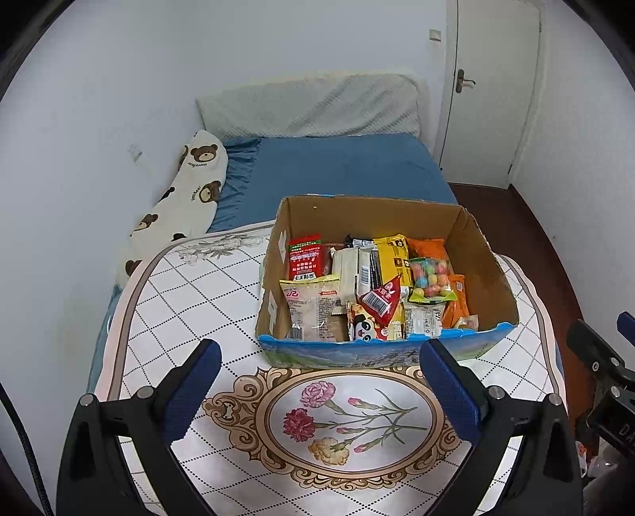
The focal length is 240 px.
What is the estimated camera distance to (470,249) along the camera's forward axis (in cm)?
37.0

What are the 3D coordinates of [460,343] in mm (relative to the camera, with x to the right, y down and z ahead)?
(169, 91, 248)

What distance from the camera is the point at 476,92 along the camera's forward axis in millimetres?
1103

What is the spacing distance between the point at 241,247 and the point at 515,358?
53.9 centimetres

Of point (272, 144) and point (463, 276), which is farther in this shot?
point (272, 144)

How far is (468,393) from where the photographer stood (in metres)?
0.065

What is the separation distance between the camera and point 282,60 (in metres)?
1.077

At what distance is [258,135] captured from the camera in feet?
4.764

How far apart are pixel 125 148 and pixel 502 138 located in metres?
2.477

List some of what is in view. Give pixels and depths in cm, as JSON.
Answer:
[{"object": "box", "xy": [488, 274], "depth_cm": 32.1}, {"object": "table", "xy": [191, 294], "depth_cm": 37.0}]

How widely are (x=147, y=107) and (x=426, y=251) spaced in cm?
140.2

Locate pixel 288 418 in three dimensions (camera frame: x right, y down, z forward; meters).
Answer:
(-0.041, 0.198, 0.276)

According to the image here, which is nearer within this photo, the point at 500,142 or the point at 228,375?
the point at 228,375

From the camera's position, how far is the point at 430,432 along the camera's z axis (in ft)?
0.827

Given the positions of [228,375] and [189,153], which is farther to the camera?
[189,153]

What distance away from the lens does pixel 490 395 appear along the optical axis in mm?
61

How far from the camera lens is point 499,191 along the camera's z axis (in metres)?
1.711

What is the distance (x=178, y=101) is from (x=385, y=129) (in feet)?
4.434
